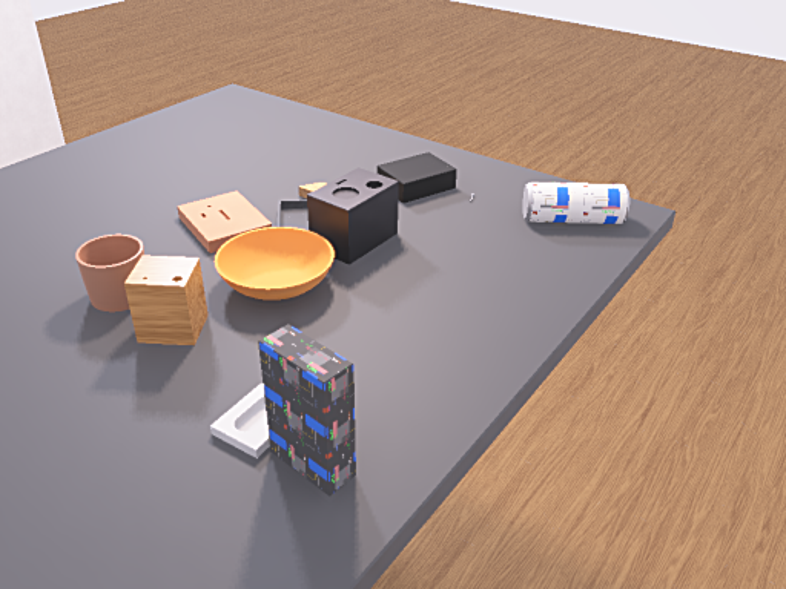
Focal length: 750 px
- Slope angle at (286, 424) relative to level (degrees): 90
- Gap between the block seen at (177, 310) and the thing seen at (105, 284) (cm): 2
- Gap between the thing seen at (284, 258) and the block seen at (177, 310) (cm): 3
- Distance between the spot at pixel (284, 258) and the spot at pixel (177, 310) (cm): 19
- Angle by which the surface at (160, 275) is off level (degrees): 0
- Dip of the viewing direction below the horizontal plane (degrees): 34
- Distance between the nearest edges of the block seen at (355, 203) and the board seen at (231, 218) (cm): 6
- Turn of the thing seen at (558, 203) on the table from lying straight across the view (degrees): 2
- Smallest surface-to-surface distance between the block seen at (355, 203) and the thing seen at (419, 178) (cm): 7
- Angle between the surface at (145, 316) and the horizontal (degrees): 90
